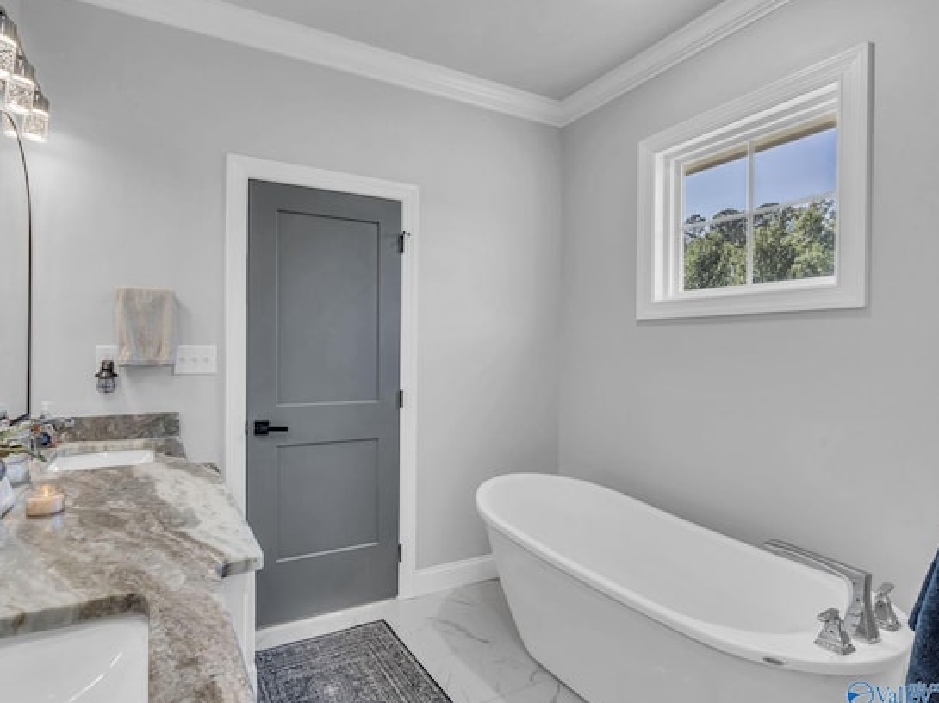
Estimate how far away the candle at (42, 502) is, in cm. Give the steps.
Edge pixels: (25, 500), (65, 500)
Actual size ≈ 9.3 cm
Size in the image = 65 - 25 = 40 px
Focal length ≈ 510 px
Distance = focal length × actual size / size in the image = 510 × 9.3 / 40 = 118.6 cm
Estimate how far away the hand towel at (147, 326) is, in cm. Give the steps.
Edge pixels: (147, 288), (147, 366)
Actual size ≈ 30.6 cm
Size in the image = 366 - 288 = 78 px
Distance = focal length × actual size / size in the image = 510 × 30.6 / 78 = 200.1 cm
